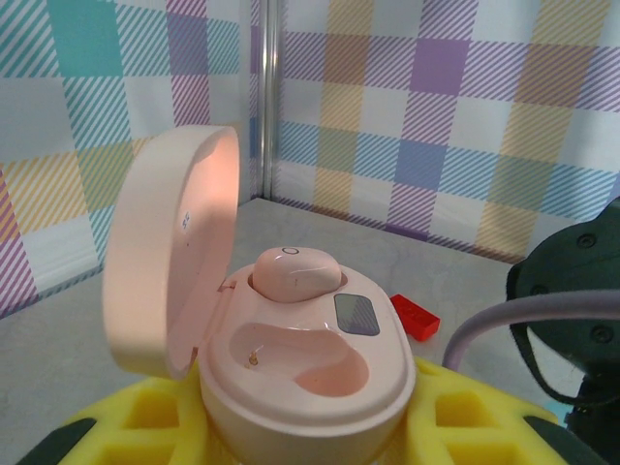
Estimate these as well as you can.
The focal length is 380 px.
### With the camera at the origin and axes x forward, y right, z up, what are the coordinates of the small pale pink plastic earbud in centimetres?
(8.2, -0.3, -0.9)

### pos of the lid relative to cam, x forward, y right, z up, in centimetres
(5.2, -1.9, 0.4)

